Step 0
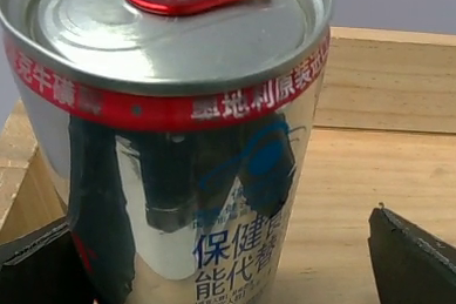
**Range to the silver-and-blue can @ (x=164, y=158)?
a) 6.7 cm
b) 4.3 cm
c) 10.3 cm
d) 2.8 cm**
a)

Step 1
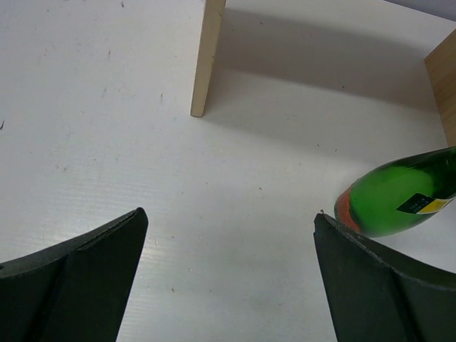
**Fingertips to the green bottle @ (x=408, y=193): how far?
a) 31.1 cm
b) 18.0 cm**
b)

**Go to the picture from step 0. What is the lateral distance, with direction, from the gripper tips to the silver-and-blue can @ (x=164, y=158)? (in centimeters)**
Left 0.7 cm

